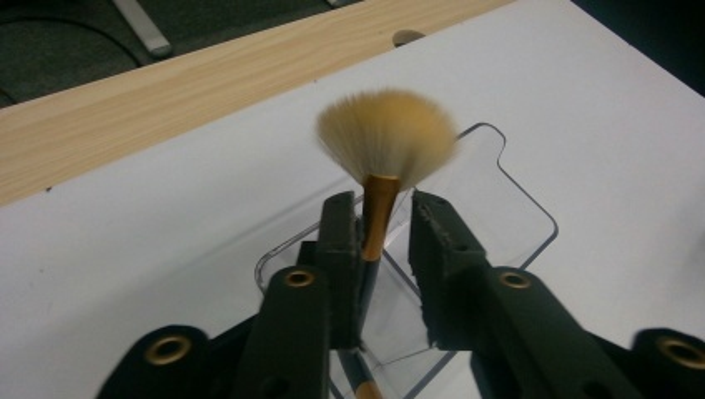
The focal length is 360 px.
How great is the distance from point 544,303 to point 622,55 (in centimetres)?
49.5

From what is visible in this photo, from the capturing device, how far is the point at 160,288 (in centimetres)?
20.0

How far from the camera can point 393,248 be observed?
234 millimetres

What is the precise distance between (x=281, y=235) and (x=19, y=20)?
1.451 meters

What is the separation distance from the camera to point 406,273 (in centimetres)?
22.9

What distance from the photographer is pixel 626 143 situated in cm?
34.4

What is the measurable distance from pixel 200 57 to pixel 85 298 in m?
0.221

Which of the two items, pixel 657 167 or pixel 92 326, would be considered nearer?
pixel 92 326

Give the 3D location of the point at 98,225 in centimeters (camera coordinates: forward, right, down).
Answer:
(21.0, -14.9, 1.5)

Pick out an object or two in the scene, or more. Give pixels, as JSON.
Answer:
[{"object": "clear plastic organizer", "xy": [516, 206]}, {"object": "fan brush", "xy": [384, 138]}]

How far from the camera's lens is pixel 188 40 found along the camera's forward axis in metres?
1.199

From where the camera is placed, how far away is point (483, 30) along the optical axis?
39.0 centimetres

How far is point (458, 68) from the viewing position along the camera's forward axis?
348 mm

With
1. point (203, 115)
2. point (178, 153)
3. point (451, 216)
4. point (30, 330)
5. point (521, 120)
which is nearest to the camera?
point (451, 216)

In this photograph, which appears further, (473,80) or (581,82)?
(581,82)

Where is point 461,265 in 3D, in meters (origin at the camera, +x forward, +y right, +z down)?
(0.078, 0.023, 0.014)

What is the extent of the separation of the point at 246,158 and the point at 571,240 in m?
0.249

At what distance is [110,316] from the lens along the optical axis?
189mm
